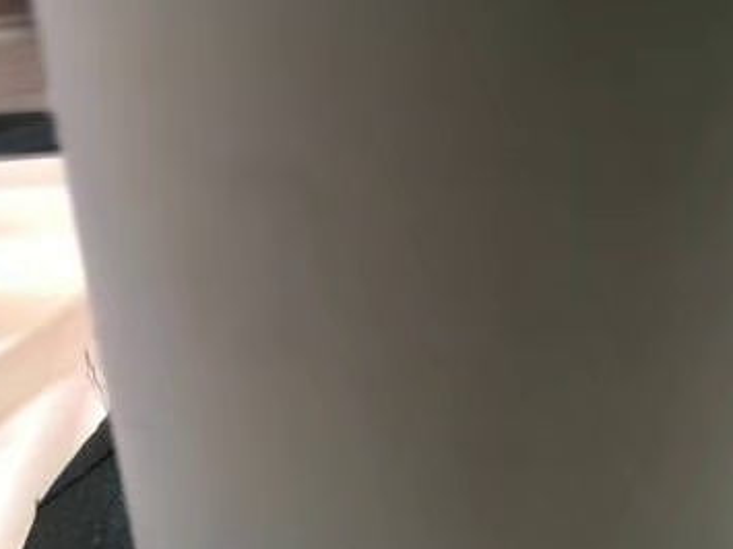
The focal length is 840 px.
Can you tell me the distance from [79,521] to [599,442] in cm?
4.2

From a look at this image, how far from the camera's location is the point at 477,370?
0.051 m

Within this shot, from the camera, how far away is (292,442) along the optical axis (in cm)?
5.4

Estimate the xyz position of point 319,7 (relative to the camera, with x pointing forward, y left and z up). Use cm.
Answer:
(4.1, 0.2, 1.3)

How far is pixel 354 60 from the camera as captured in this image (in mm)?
42

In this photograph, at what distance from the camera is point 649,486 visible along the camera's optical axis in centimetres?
5.6

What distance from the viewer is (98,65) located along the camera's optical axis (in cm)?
4.6

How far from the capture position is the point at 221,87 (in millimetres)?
44

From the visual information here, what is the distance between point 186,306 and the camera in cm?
5.2

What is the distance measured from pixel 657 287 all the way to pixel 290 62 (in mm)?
24

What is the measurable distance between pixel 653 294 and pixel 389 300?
0.049ft

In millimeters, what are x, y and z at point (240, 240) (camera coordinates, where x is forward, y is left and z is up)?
(48, 7, 2)

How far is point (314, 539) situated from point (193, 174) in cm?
2.7

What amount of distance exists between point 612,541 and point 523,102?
32 mm

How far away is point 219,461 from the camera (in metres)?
0.057

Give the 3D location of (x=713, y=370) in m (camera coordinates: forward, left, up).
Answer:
(0.052, -0.021, -0.006)

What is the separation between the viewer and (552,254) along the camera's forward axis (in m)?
0.047
